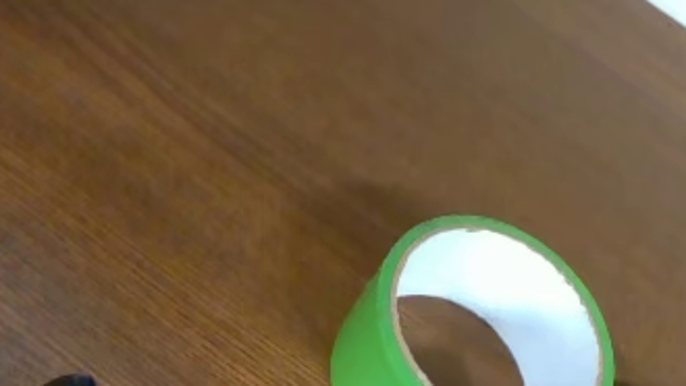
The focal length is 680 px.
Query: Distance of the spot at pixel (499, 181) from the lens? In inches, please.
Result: 13 inches.
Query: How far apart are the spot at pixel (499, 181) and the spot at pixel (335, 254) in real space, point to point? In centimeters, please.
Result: 11 centimeters.
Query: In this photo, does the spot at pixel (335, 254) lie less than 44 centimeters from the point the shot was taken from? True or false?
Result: True.
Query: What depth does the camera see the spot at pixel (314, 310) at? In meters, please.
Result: 0.26 meters.
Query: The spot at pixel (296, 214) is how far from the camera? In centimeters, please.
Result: 29 centimeters.
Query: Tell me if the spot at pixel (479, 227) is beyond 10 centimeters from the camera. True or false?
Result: True.
